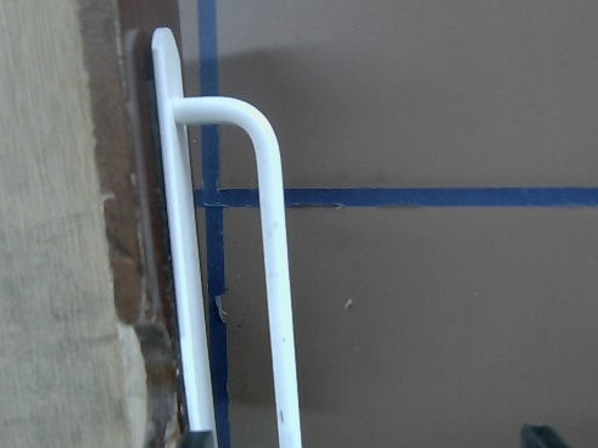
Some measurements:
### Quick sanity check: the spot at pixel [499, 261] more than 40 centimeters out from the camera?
Nope

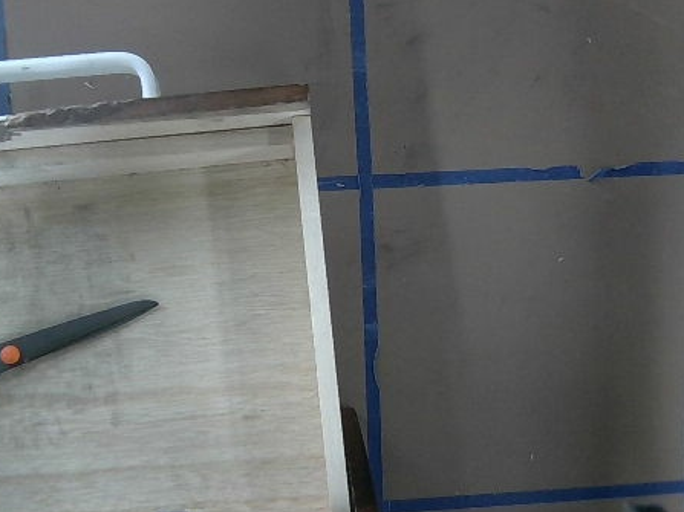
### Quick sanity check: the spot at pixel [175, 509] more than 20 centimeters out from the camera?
Yep

